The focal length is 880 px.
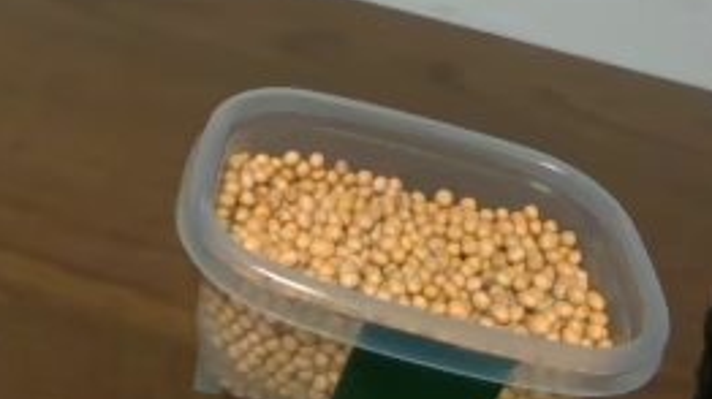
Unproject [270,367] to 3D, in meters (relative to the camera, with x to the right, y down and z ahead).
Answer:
(-0.029, 0.055, 0.298)

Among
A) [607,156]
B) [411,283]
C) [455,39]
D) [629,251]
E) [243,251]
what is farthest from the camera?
[455,39]

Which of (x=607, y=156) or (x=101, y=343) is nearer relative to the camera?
(x=101, y=343)

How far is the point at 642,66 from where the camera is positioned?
661 mm

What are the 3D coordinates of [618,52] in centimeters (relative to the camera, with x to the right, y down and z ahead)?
(18.6, -10.7, 65.6)

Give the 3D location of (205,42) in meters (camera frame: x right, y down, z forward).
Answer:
(-0.089, -0.092, 0.506)

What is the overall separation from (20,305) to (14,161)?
0.088 meters

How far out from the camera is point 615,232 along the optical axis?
339 millimetres

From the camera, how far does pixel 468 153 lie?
0.354m

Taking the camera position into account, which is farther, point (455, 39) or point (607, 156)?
point (455, 39)

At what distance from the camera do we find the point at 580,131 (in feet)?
1.799

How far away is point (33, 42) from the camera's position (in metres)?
0.457

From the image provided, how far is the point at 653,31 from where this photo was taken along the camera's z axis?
2.121 feet

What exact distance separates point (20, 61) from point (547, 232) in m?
0.275

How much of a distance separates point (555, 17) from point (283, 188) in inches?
14.84

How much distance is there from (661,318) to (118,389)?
0.585 feet

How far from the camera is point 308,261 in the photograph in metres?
0.294

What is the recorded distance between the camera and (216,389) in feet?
1.026

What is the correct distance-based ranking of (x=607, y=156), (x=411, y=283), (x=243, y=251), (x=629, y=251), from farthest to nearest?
1. (x=607, y=156)
2. (x=629, y=251)
3. (x=411, y=283)
4. (x=243, y=251)

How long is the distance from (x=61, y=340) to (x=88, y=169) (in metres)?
0.101

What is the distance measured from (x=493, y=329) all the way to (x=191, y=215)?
0.315 ft

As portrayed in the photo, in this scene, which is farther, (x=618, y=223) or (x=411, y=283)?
(x=618, y=223)

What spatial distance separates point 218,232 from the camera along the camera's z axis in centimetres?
26.6
